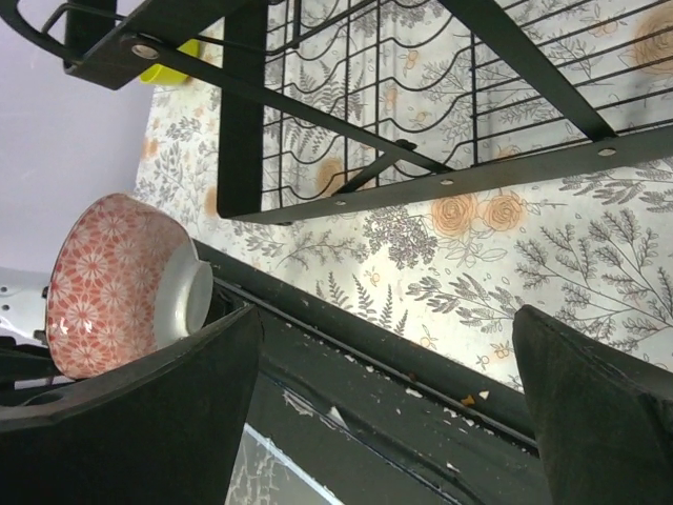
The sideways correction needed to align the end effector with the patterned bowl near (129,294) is 14.1 cm left.
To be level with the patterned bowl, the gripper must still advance 6.1 cm.
